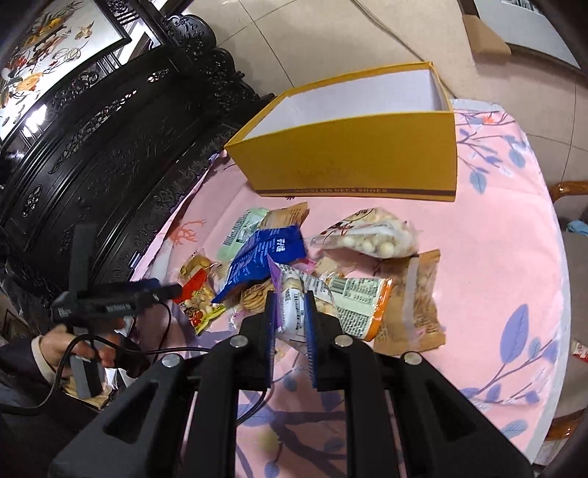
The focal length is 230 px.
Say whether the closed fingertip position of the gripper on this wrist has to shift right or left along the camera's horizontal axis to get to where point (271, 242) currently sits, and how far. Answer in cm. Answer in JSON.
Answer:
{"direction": "left", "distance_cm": 2.2}

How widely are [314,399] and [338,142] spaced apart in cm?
26.9

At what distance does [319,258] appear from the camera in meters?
0.251

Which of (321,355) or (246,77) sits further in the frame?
(246,77)

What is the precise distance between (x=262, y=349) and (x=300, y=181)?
0.285m

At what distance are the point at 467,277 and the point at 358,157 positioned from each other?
17.8cm

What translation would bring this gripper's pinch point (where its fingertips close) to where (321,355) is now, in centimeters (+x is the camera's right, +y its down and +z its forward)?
(0.9, 0.2, -6.1)

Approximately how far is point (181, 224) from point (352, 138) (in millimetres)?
409

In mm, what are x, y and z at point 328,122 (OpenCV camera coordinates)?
(40, -126, 216)

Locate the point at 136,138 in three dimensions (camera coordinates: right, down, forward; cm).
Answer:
(-36.7, -24.1, 40.0)

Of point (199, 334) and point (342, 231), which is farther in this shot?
point (199, 334)

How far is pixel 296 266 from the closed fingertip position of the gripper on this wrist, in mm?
82

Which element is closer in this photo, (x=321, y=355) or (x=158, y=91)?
(x=321, y=355)

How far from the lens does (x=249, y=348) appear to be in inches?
2.78

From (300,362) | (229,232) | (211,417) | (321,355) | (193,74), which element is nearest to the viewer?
(211,417)

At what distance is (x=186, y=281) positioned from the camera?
1.099 ft

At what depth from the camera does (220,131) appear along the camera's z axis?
571 millimetres

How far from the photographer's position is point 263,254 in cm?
22.1

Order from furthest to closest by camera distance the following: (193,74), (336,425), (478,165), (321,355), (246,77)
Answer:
(246,77) → (193,74) → (478,165) → (336,425) → (321,355)

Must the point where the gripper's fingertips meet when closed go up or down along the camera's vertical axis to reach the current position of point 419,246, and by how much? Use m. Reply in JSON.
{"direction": "up", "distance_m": 0.030}

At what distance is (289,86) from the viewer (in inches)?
20.46

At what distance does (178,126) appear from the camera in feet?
1.588

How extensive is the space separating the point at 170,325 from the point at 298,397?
25.2 cm

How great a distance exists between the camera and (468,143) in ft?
0.844

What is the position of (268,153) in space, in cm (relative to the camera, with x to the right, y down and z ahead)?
(-3.2, -12.3, 30.1)

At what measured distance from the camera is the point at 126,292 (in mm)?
176

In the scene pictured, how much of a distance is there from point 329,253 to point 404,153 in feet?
0.450
